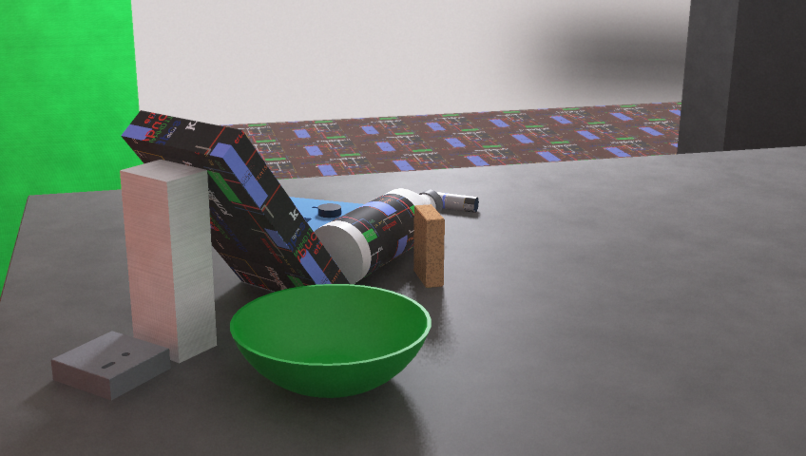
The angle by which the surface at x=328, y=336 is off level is 40°.
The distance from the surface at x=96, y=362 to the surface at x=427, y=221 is 331 millimetres.
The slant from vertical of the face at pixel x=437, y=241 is 0°.
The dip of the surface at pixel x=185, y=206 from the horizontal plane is 90°.
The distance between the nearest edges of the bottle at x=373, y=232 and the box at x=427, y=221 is 13 millimetres.
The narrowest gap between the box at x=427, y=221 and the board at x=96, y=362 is 271 millimetres.
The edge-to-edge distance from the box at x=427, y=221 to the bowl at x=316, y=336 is 125 millimetres.
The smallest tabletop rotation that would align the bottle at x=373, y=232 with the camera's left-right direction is 61°.
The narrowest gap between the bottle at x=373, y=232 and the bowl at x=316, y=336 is 96 millimetres.
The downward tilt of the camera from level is 19°.
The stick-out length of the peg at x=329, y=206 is 9 millimetres.
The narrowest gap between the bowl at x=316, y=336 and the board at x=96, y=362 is 60 millimetres.
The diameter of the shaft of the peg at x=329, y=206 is 27 millimetres.
